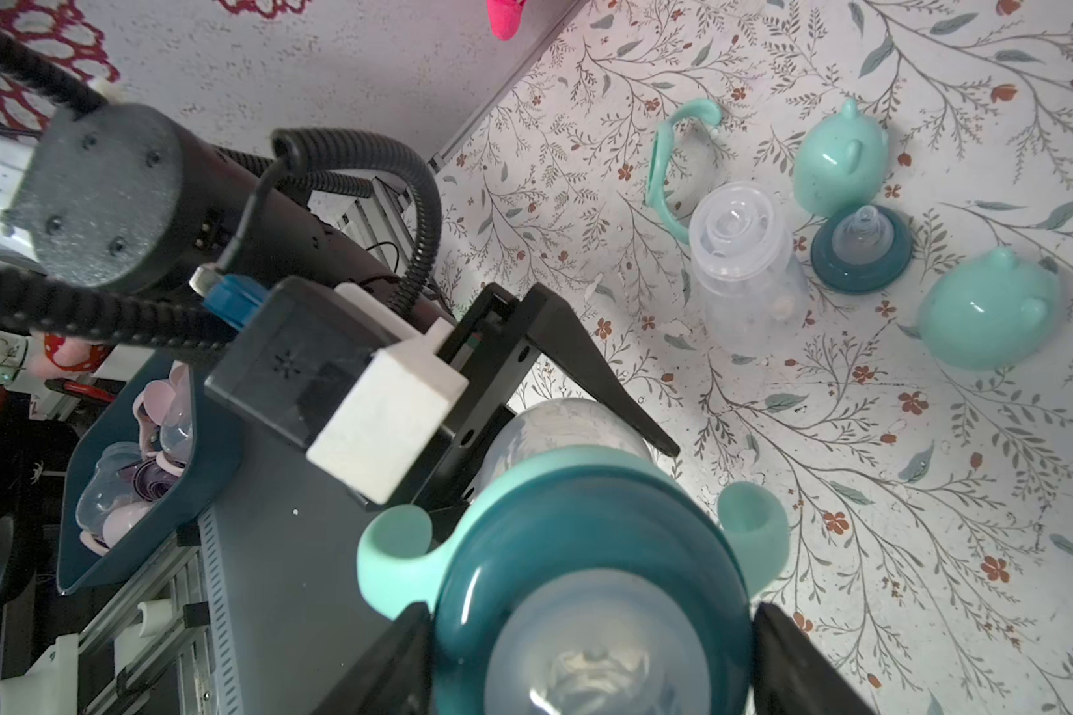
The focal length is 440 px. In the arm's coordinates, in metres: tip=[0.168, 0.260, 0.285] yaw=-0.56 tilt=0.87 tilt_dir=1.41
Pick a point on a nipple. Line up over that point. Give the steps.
Nipple: pixel (593, 682)
Spot straight below the gripper: (595, 631)
Gap right in the image ≈ 0.010 m
Gap up in the image ≈ -0.003 m
Image right, in the arm's axes = (cos(yaw), sin(yaw)) = (cos(-0.56), sin(-0.56)) = (0.847, -0.531)
Image up, in the arm's axes = (-sin(yaw), cos(yaw)) = (0.531, 0.847)
Move = gap right × image right + gap up × image up = 0.010 × (0.847, -0.531) + (-0.003) × (0.531, 0.847) = (0.007, -0.008) m
Target = tip + move = (0.168, 0.260) + (0.007, -0.008) = (0.175, 0.252) m
Length of the move = √(0.007² + (-0.008)²) = 0.011 m
Lined up before moving (within 0.02 m)? 0.011 < 0.02, so yes
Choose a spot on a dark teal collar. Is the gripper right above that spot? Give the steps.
Dark teal collar: pixel (582, 518)
Spot straight below the gripper: (595, 631)
Gap right in the image ≈ 0.008 m (measured in the arm's xy plane; from this camera angle, the point appears left of the landing spot)
Gap up in the image ≈ 0.021 m
Image right, in the arm's axes = (cos(yaw), sin(yaw)) = (cos(-0.56), sin(-0.56)) = (0.847, -0.531)
Image up, in the arm's axes = (-sin(yaw), cos(yaw)) = (0.531, 0.847)
Move = gap right × image right + gap up × image up = 0.008 × (0.847, -0.531) + 0.021 × (0.531, 0.847) = (0.018, 0.014) m
Target = tip + move = (0.168, 0.260) + (0.018, 0.014) = (0.186, 0.274) m
Length of the move = √(0.018² + 0.014²) = 0.023 m
Lined up (within 0.02 m)? 0.023 ≥ 0.02, so no
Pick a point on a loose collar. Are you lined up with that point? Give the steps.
Loose collar: pixel (862, 249)
Spot straight below the gripper: (595, 631)
Gap right in the image ≈ 0.105 m
Gap up in the image ≈ 0.207 m
Image right, in the arm's axes = (cos(yaw), sin(yaw)) = (cos(-0.56), sin(-0.56)) = (0.847, -0.531)
Image up, in the arm's axes = (-sin(yaw), cos(yaw)) = (0.531, 0.847)
Move = gap right × image right + gap up × image up = 0.105 × (0.847, -0.531) + 0.207 × (0.531, 0.847) = (0.199, 0.120) m
Target = tip + move = (0.168, 0.260) + (0.199, 0.120) = (0.367, 0.380) m
Length of the move = √(0.199² + 0.120²) = 0.232 m
Lined up (within 0.02 m)? 0.232 ≥ 0.02, so no
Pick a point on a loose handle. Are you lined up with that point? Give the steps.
Loose handle: pixel (659, 159)
Spot straight below the gripper: (595, 631)
Gap right in the image ≈ -0.033 m (measured in the arm's xy plane; from this camera angle, the point appears right of the landing spot)
Gap up in the image ≈ 0.307 m
Image right, in the arm's axes = (cos(yaw), sin(yaw)) = (cos(-0.56), sin(-0.56)) = (0.847, -0.531)
Image up, in the arm's axes = (-sin(yaw), cos(yaw)) = (0.531, 0.847)
Move = gap right × image right + gap up × image up = -0.033 × (0.847, -0.531) + 0.307 × (0.531, 0.847) = (0.135, 0.278) m
Target = tip + move = (0.168, 0.260) + (0.135, 0.278) = (0.303, 0.538) m
Length of the move = √(0.135² + 0.278²) = 0.309 m
Lined up (within 0.02 m)? 0.309 ≥ 0.02, so no
